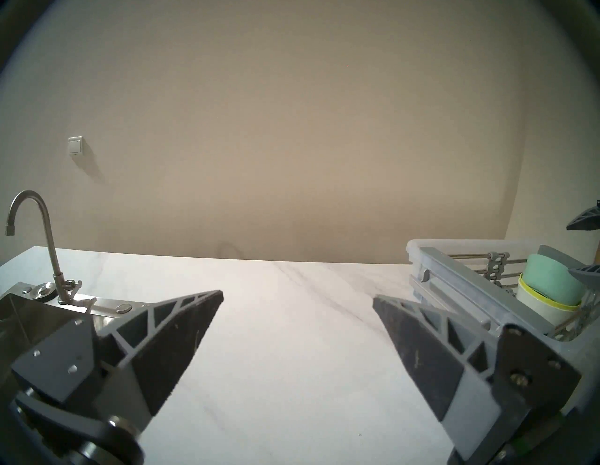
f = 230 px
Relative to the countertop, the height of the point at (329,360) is zero centimetres.
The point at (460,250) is twenty-three centimetres above the countertop.
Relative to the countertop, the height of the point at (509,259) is twenty-one centimetres.
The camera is thirty-five centimetres above the countertop.
